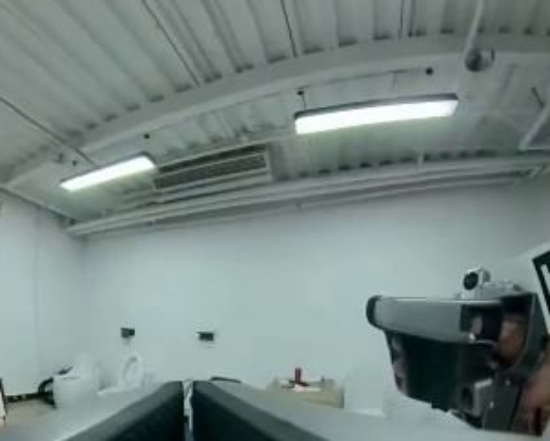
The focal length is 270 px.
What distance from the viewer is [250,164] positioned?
258.9 centimetres

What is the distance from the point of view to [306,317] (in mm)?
2780

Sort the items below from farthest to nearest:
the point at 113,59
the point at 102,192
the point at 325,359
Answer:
the point at 102,192
the point at 325,359
the point at 113,59

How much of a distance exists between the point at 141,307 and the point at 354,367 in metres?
2.570

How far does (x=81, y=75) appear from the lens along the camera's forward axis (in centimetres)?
155.1

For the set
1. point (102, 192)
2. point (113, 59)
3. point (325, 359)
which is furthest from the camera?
point (102, 192)

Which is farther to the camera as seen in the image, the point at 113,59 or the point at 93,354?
the point at 93,354

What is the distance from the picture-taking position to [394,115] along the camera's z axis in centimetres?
192.5

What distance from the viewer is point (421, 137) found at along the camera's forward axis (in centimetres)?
277.3

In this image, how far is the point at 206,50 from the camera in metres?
1.657

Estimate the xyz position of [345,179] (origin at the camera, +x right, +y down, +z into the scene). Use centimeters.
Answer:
(67.8, -39.3, 275.0)

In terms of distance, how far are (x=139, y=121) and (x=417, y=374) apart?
2.253m

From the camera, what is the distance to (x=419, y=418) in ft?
7.421

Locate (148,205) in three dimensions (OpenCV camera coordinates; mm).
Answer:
(-1521, -215, 3106)

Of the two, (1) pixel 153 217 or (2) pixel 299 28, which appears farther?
(1) pixel 153 217

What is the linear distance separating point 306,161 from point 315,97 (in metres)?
0.932

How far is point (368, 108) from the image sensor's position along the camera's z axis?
1850mm

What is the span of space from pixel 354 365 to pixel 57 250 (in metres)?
4.045

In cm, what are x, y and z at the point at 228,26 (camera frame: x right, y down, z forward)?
(-21.3, -120.5, 153.4)

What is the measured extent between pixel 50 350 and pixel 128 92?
3.428 metres

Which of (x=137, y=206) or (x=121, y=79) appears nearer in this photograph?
(x=121, y=79)

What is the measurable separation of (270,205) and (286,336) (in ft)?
4.707

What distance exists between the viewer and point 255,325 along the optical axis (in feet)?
9.284
